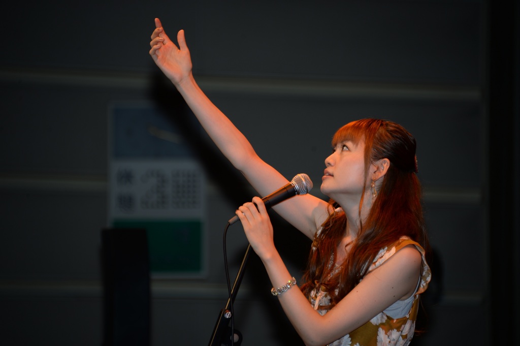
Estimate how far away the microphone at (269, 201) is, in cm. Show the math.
Edge pixels: (229, 225), (306, 174)
True span parallel to the image plane ≈ 22.1 cm
Span in the image = √((306 - 229)² + (225 - 174)²) = 92 px
Focal length ≈ 4270 px
Distance = focal length × true span / span in the image = 4270 × 22.1 / 92 = 1025.7 cm
